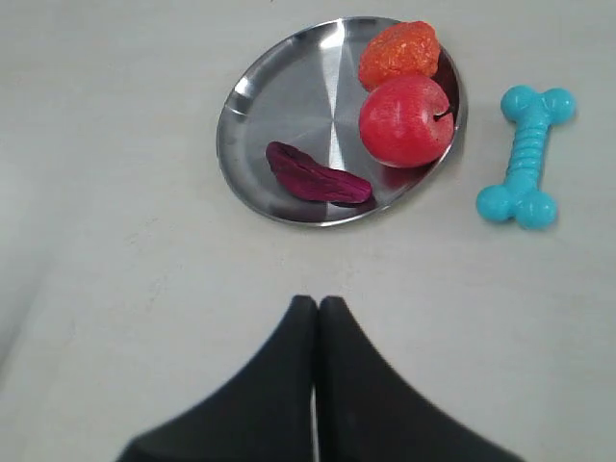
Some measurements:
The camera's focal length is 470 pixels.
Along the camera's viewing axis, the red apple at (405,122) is 38.8 cm out.
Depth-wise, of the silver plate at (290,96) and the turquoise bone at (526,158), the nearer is the turquoise bone.
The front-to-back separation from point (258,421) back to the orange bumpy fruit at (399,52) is 37.0 cm.
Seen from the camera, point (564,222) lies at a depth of 38.6 cm.
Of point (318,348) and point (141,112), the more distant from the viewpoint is point (141,112).
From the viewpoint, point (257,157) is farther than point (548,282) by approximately 14.0 cm.
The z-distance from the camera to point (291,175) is 45.7 cm.
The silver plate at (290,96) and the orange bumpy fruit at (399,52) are 14.5 cm apart.
